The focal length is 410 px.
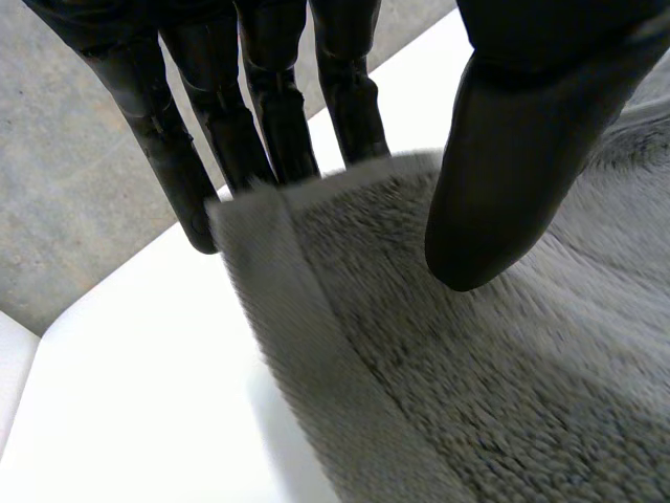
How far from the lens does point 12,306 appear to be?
511mm

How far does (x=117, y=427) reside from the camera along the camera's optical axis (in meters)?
0.30

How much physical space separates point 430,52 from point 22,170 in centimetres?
53.8

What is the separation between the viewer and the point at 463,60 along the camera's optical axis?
492 millimetres

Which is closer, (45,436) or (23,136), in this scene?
(45,436)

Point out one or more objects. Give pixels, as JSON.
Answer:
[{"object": "towel", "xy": [503, 398]}]

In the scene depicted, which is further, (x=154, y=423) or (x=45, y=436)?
(x=45, y=436)

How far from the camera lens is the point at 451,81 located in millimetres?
463

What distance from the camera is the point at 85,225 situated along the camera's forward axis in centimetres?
52.2

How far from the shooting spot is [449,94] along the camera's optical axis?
1.448ft

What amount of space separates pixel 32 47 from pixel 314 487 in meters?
0.53

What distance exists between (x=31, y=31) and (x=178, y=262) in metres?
0.29

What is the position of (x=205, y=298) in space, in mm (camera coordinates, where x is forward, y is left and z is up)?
(380, 120, -40)

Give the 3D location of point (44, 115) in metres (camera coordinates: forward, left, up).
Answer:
(0.468, 0.335, 0.160)

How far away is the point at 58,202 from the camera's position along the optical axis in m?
0.50

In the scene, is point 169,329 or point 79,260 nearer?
point 169,329

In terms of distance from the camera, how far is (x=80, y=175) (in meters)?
0.50

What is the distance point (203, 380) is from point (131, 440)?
0.207ft
